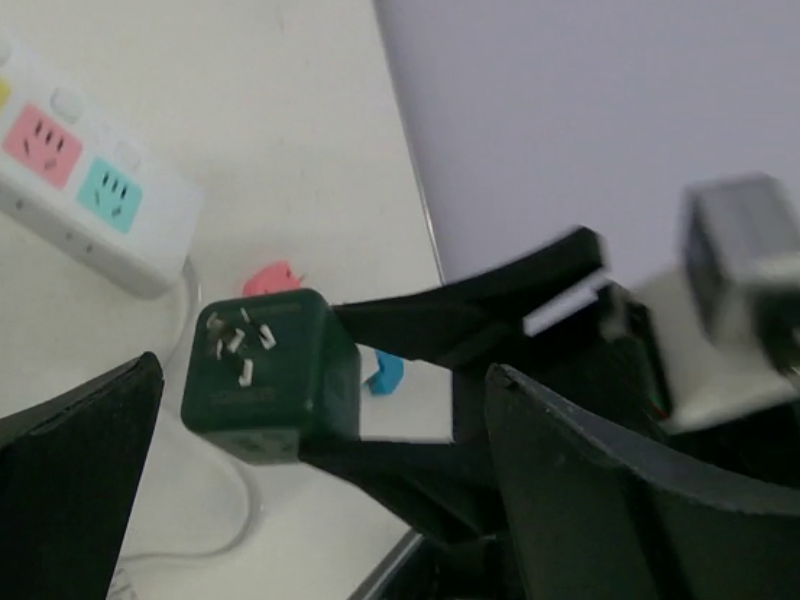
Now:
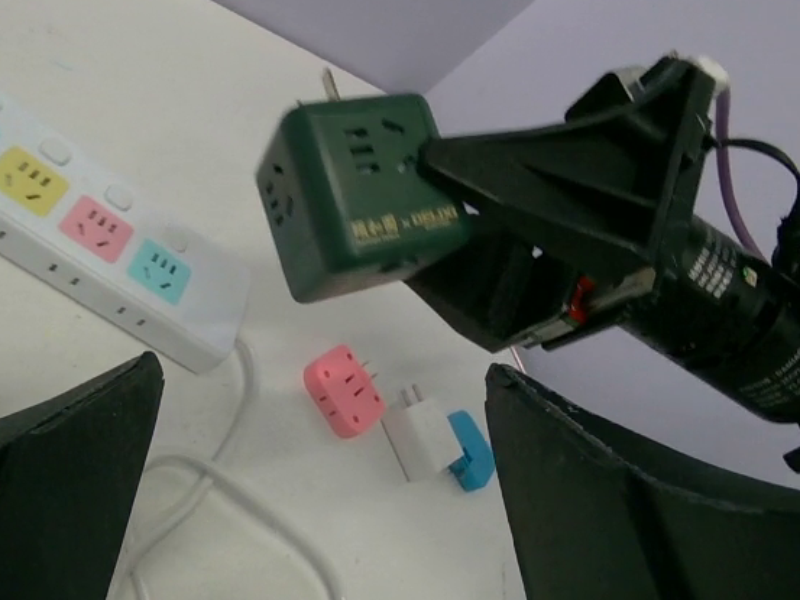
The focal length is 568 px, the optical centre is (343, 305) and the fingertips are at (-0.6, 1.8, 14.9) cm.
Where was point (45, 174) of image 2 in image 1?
out of view
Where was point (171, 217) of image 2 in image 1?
[124, 129]
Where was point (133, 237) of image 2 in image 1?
[83, 156]
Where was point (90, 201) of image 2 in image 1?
[35, 111]
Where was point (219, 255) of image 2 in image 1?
[173, 175]
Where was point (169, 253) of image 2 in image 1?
[121, 173]
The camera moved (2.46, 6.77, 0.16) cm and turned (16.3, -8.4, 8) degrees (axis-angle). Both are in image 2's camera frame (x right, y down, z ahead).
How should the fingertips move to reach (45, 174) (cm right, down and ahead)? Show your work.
Match in image 1: out of view, so can't triangulate
Depth: about 31.0 cm
Right of the camera: about -16.4 cm
Down from the camera: about -7.3 cm
From the fingertips = (right, down, depth) - fingertips = (-16.4, -7.3, 31.0) - (-0.6, 1.8, 14.9) = (-15.8, -9.1, 16.1) cm
Between the fingers? no
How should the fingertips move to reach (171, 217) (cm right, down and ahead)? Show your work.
Match in image 1: (124, 129)
Lens distortion: small
Without the rotation = (124, 129) rotated by (-16.3, 8.4, -8) degrees = (212, 323)
Parallax in y = 323 - 217 = 106 px
Pixels from centre = 323 - 305 = 18 px
Depth = (focal length * move down - pixels from centre * move ahead) / parallax = (568 * 6.77 - 18 * 0.16) / 106 = (3845.36 - 2.88) / 106 = 3842.48 / 106 = 36.2 cm
Right of the camera = (x - centre x) * depth / focal length = (171 - 343) * 36.2 / 568 = -11.0 cm
Down from the camera = (y - centre y) * depth / focal length = (217 - 305) * 36.2 / 568 = -5.6 cm
From the fingertips = (right, down, depth) - fingertips = (-11.0, -5.6, 36.2) - (-0.6, 1.8, 14.9) = (-10.4, -7.4, 21.3) cm
Between the fingers? no
